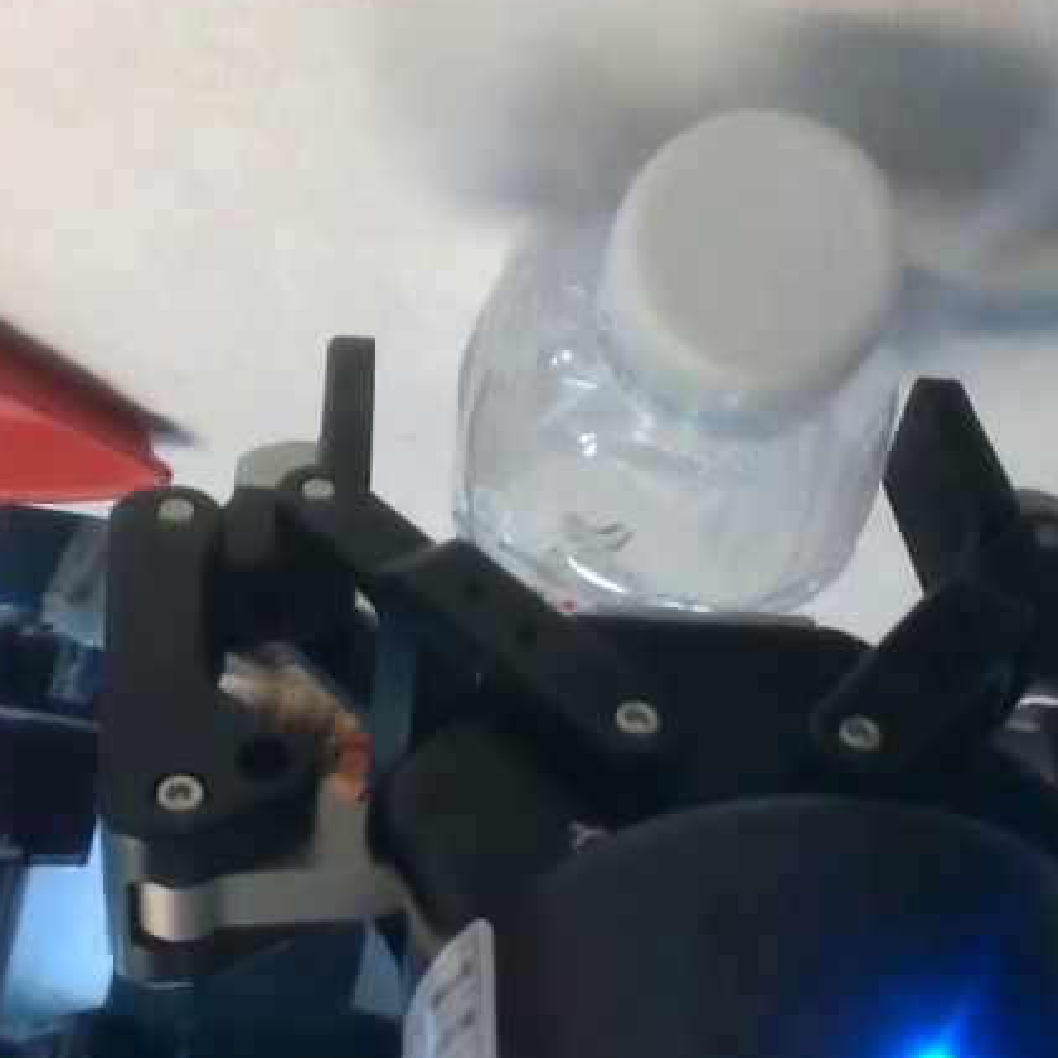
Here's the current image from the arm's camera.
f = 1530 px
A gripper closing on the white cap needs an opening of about 3 cm.
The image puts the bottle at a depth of 17 cm.
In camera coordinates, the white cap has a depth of 17 cm.
